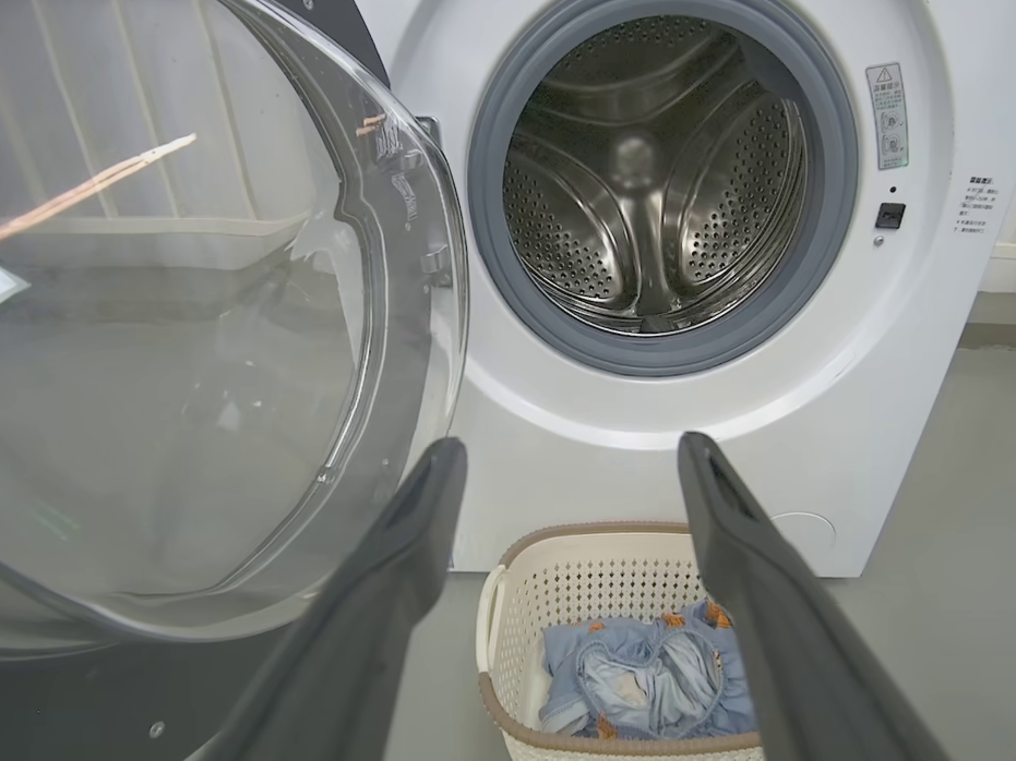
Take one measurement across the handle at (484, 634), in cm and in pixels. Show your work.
Real span ≈ 8.5 cm
Opposite edges: (479, 672), (494, 569)
Span in the image = √((494 − 479)² + (672 − 569)²) = 104 px
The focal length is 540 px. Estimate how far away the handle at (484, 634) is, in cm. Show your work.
Distance = focal length × real span / span in the image = 540 × 8.5 / 104 = 44.1 cm
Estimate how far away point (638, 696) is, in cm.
45.3
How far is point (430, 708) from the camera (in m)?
0.512
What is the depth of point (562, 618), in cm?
57.7
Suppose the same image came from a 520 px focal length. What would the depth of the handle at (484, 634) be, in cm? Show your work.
Distance = focal length × real span / span in the image = 520 × 8.5 / 104 = 42.5 cm
